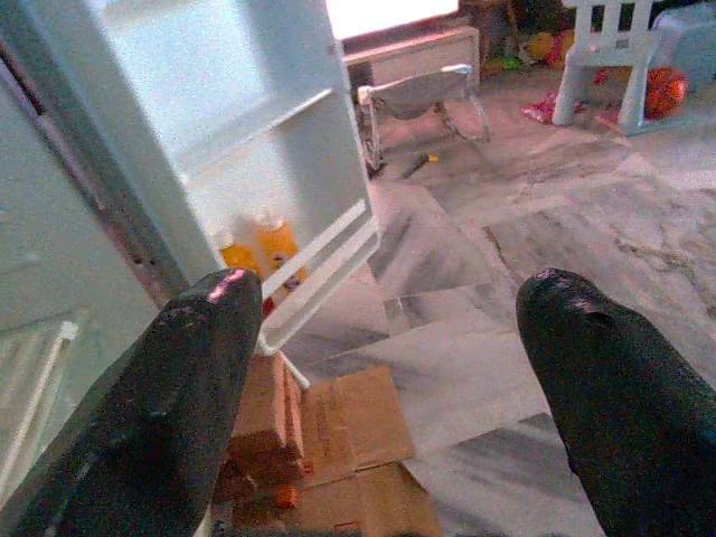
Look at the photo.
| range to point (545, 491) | 32.1 inches |
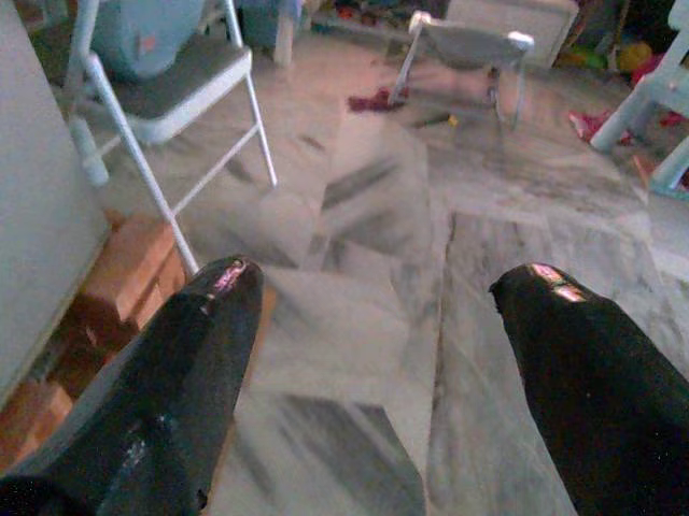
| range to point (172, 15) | 31.3 inches |
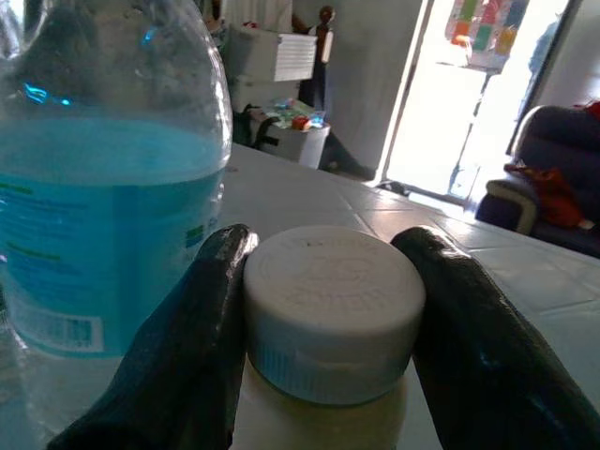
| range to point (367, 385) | 2.7 inches |
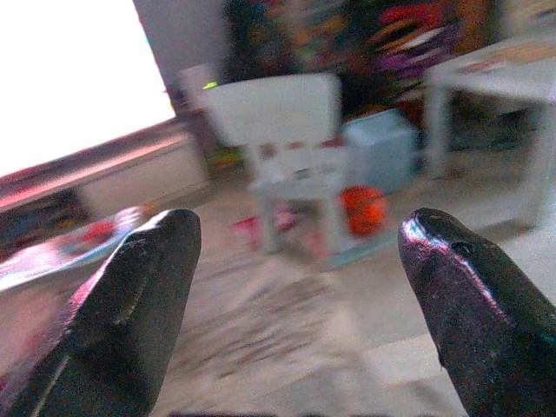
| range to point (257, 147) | 41.8 inches |
